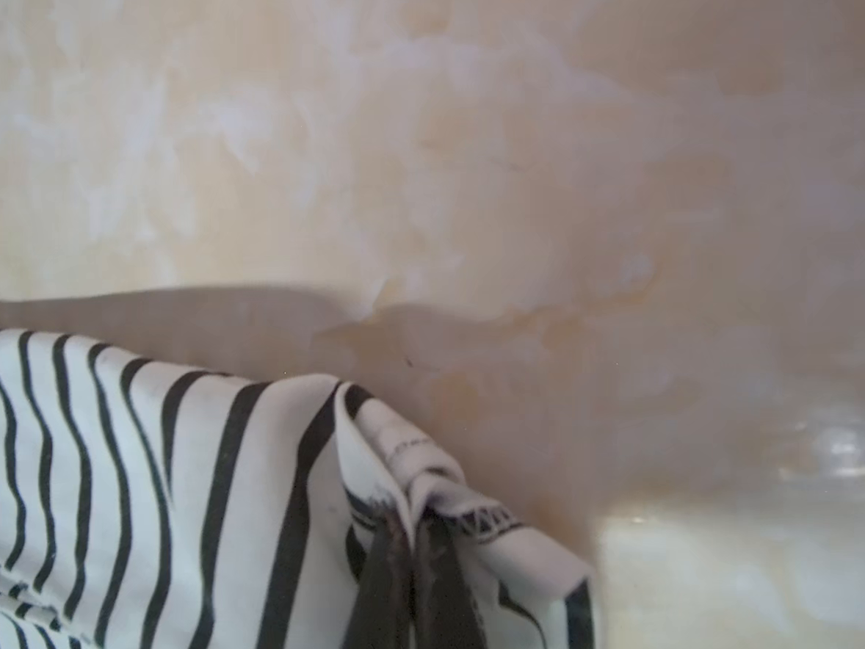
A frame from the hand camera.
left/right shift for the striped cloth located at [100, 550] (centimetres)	left by 9
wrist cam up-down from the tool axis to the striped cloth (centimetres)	down by 6
